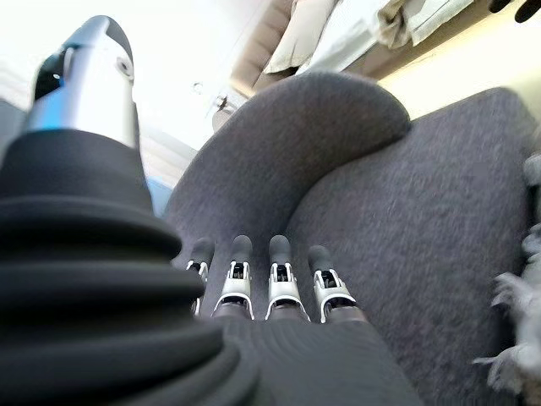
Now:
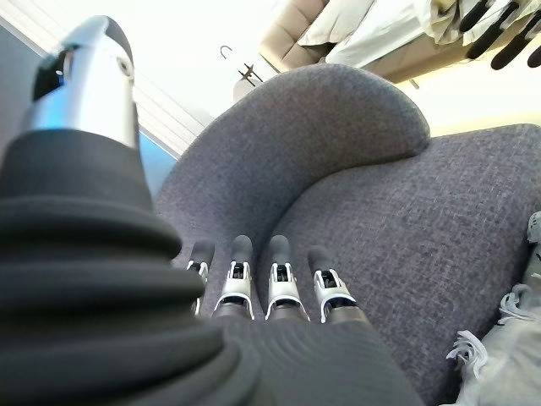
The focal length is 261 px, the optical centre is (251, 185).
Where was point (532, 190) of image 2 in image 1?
[519, 139]
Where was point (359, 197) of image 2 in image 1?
[361, 185]
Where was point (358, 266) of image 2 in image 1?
[379, 245]
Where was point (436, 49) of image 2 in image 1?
[391, 53]
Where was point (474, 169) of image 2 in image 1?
[461, 134]
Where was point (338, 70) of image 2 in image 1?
[315, 75]
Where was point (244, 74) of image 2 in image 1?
[220, 106]
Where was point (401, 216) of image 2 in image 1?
[408, 190]
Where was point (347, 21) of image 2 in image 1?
[304, 46]
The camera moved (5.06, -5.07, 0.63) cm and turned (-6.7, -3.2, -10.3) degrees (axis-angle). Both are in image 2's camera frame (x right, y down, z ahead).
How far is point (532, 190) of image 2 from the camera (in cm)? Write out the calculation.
In image 1: (519, 139)
Lens distortion: too large to triangulate
Estimated depth ≈ 40.6 cm
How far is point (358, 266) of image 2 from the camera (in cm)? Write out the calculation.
In image 1: (379, 245)
Lens distortion: small
With the camera's turn undone = (379, 245) rotated by (6.7, 3.2, 10.3) degrees = (384, 238)
Disparity in y = 238 - 266 = -28 px
Pixels from centre = 238 - 185 = 53 px
Depth = (focal length · move down - pixels from centre · move ahead) / disparity = (261 · (-5.07) - 53 · 0.63) / (-28) = (-1323.27 - 33.39) / (-28) = -1356.66 / (-28) = 48.5 cm
